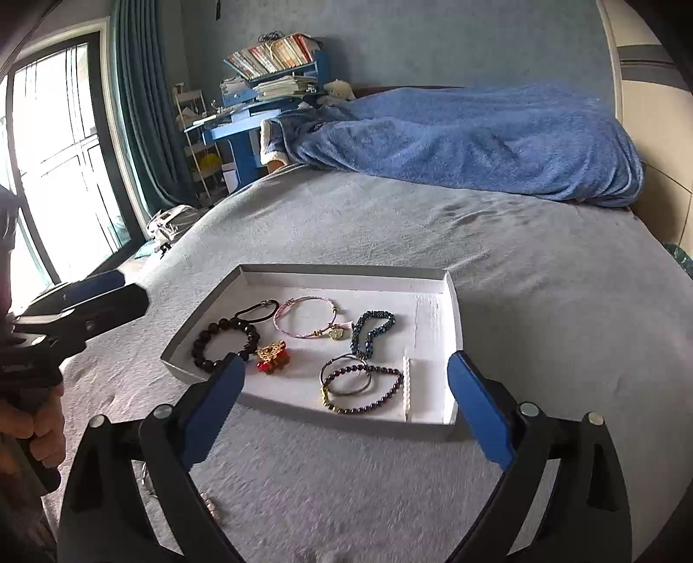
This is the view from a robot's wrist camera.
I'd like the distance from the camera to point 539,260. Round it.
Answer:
0.35 meters
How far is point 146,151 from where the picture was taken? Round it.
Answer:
1.29 meters
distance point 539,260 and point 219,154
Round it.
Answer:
2.28 meters
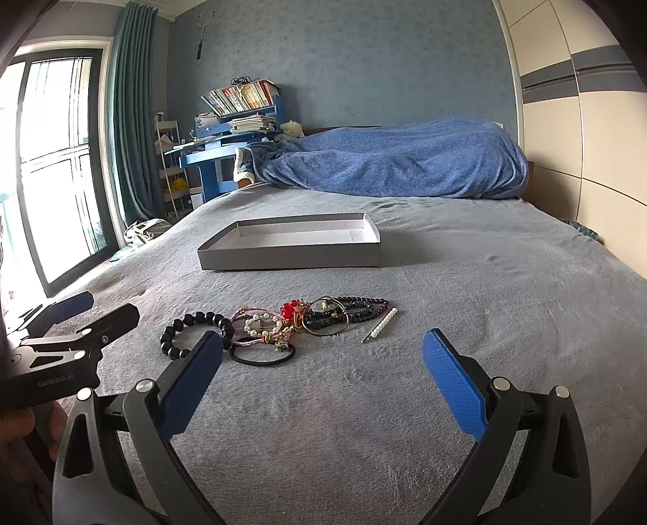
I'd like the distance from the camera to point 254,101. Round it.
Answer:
1.54 meters
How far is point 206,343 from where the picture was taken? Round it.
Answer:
0.09 meters
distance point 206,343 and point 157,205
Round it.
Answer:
2.31 meters
